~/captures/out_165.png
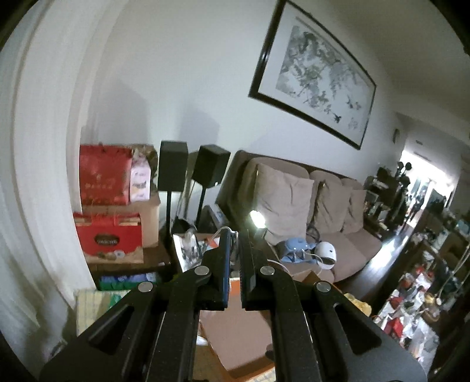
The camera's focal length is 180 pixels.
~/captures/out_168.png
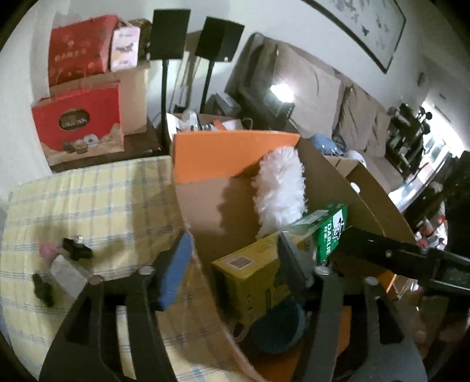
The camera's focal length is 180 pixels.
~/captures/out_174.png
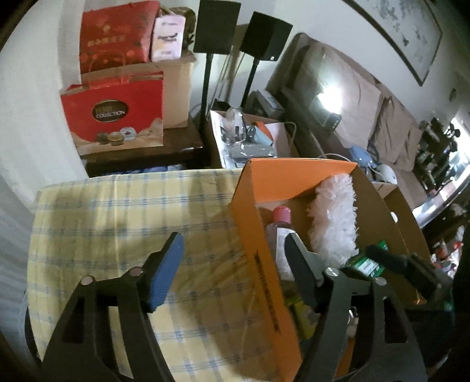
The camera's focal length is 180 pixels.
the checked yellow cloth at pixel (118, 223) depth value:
21.5 centimetres
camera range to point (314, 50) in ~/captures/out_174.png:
64.6 centimetres
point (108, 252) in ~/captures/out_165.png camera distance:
62.1 centimetres
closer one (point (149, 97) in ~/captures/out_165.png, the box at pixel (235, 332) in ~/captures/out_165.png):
the box at pixel (235, 332) in ~/captures/out_165.png
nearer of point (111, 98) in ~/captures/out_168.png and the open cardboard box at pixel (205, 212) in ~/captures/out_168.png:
the open cardboard box at pixel (205, 212) in ~/captures/out_168.png
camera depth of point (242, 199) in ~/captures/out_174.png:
22.4 centimetres
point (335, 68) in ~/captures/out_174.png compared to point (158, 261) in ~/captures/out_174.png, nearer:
point (158, 261) in ~/captures/out_174.png
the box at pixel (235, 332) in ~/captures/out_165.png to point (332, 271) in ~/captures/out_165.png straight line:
98.9 centimetres
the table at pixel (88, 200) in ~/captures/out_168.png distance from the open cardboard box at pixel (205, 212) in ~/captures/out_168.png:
19.1 centimetres
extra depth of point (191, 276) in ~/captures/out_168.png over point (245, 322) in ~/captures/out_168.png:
7.3 centimetres
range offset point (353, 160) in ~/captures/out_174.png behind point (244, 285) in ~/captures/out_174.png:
51.6 centimetres
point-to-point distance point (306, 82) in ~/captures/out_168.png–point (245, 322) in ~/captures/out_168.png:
103.3 centimetres
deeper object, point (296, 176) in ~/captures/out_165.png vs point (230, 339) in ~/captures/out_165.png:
point (296, 176) in ~/captures/out_165.png
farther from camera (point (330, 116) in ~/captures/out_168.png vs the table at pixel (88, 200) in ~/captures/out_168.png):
point (330, 116) in ~/captures/out_168.png
